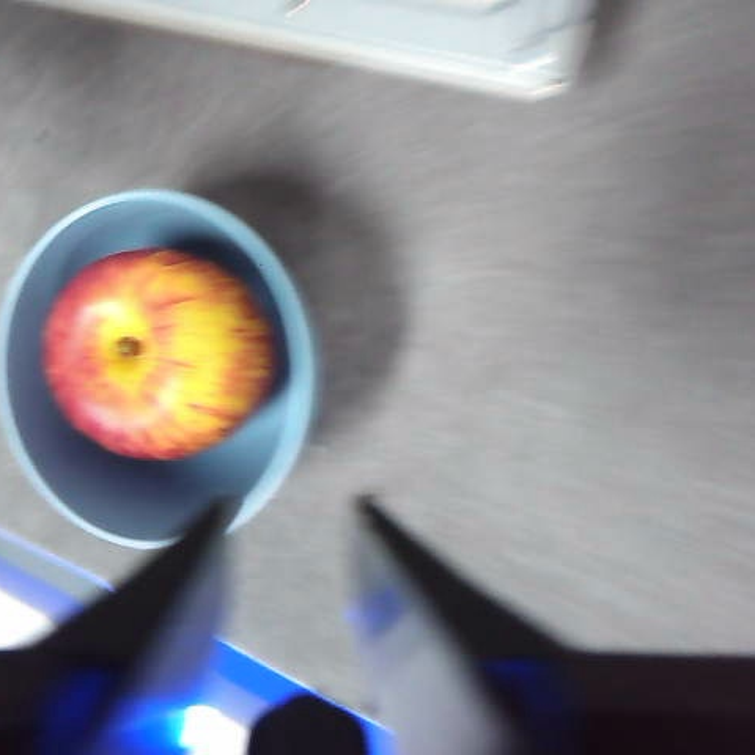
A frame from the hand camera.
how much to move the arm left or right and up or down so it lines up with the apple
Report lengths in inches. -> 1.8 in to the left and 0.1 in up.
how much left or right till im lined up with the bowl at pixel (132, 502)
Report lengths in inches. -> 2.4 in to the left.
how much further does the gripper need to advance to be level with the apple
Report lengths in inches. -> Approximately 3.9 in.
How much more forward travel do the fingers need to be level with the bowl, in inches? -> Approximately 4.4 in.
